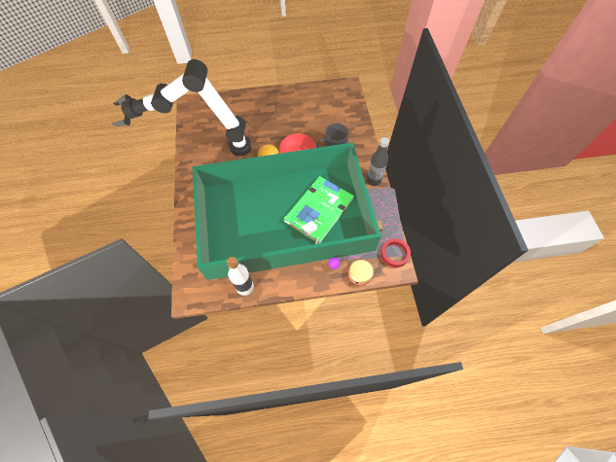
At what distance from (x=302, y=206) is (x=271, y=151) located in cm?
25.6

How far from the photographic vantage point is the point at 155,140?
2.634 m

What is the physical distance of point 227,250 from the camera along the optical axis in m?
1.294

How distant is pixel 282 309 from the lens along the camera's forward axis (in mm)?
2074

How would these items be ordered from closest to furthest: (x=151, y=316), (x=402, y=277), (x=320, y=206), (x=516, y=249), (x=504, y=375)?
(x=516, y=249) → (x=402, y=277) → (x=320, y=206) → (x=151, y=316) → (x=504, y=375)

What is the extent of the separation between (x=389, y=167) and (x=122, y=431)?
6.113 feet

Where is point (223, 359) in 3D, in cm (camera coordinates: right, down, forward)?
(-45.9, 69.4, 195.4)

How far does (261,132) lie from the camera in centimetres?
154.1

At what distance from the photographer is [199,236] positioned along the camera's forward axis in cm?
118.9

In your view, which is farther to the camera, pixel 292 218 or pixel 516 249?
pixel 292 218

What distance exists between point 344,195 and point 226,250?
483mm

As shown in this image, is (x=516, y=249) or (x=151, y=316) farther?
(x=151, y=316)

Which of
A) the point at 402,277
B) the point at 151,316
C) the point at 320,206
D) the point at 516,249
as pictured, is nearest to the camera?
the point at 516,249

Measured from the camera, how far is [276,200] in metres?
1.385

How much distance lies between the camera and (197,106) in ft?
5.283

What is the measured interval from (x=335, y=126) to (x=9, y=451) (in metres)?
1.377

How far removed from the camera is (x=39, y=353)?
1.220 m

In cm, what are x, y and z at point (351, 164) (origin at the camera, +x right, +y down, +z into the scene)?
(16.7, -25.4, 138.1)

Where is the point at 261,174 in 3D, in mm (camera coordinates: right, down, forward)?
(-183, -222, 1413)

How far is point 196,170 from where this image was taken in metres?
1.309

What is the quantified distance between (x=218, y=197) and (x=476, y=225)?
966 mm

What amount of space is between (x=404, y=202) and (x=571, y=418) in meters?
1.376
